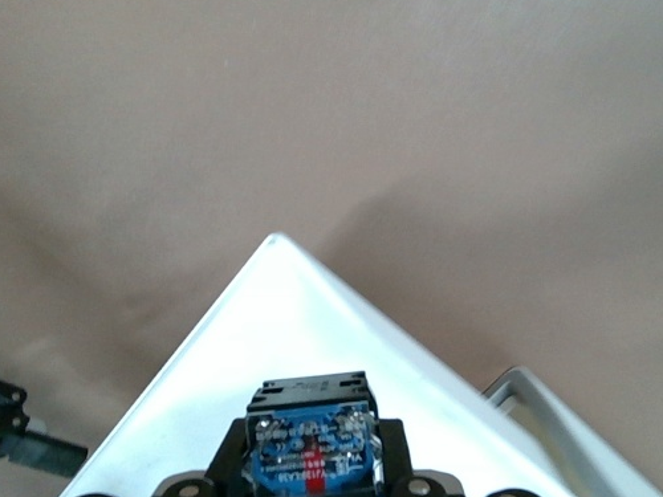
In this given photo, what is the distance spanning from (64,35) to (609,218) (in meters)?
0.365

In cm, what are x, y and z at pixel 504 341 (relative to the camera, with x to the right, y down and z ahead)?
(11.8, 6.3, 34.3)

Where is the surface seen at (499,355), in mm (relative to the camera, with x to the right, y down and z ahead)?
(115, 74, 345)

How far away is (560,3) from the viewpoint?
303mm

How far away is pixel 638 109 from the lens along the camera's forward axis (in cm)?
31.0

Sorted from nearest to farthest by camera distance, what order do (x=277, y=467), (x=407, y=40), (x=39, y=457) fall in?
(x=277, y=467) → (x=407, y=40) → (x=39, y=457)

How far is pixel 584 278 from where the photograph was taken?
33.2cm

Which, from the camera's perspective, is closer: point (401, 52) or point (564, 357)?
point (401, 52)

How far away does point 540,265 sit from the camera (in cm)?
33.3

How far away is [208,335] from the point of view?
0.263 m

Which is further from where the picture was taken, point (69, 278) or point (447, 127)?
point (69, 278)

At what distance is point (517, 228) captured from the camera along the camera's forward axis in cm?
32.9

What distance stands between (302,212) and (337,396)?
0.212 metres

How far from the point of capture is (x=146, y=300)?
1.168 ft

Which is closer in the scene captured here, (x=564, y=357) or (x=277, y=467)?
(x=277, y=467)

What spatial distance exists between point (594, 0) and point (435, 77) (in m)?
0.103

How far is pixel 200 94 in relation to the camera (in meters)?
0.329

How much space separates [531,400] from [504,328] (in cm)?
5.1

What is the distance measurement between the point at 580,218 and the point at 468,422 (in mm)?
156

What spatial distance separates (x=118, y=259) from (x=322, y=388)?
25.3cm

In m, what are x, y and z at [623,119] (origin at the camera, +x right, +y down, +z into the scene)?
(0.182, -0.080, 0.312)

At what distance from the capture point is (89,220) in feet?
1.144

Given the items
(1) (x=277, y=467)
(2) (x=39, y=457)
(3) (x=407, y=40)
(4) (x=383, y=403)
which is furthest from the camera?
(2) (x=39, y=457)
